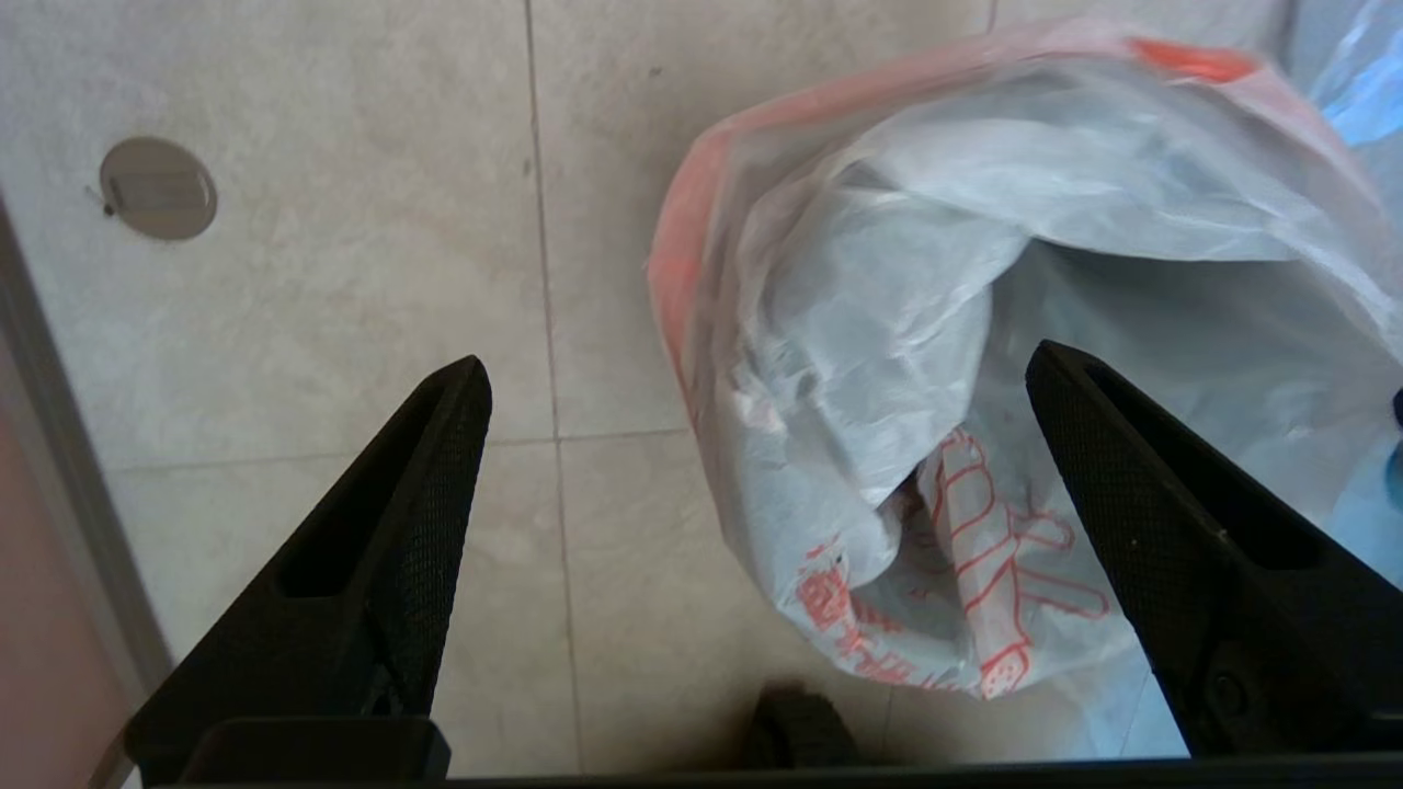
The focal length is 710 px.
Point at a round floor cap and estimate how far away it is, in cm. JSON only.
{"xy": [157, 187], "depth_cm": 43.0}
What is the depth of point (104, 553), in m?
0.489
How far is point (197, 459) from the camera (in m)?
0.494
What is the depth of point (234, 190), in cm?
43.9
